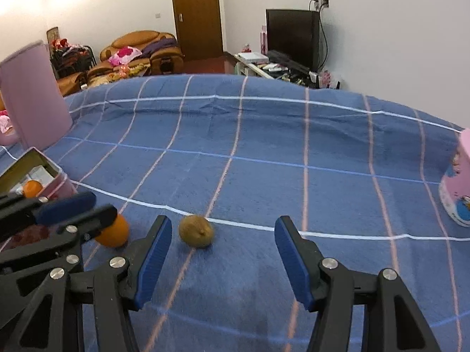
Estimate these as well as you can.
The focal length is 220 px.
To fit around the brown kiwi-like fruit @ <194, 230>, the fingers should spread 2.9 centimetres.
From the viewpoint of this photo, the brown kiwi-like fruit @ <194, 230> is 16.3 centimetres away.
